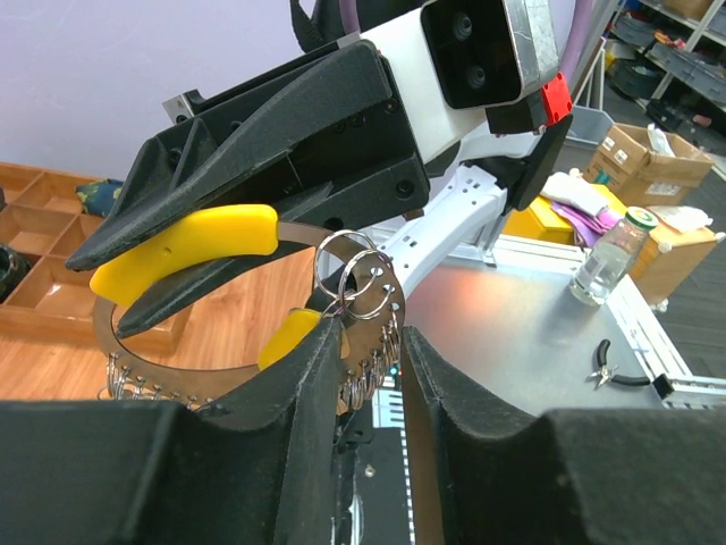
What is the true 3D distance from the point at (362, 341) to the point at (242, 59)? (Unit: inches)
roughly 22.6 inches
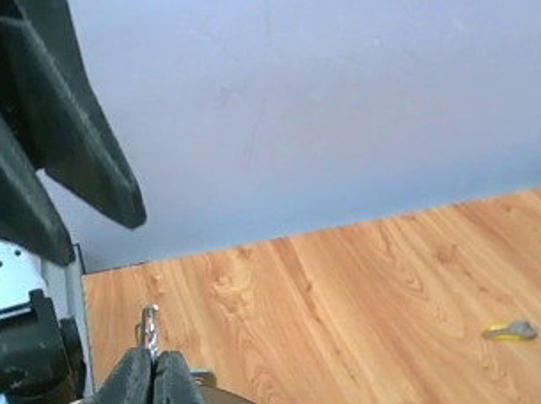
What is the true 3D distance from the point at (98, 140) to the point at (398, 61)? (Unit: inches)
roughly 29.8 inches
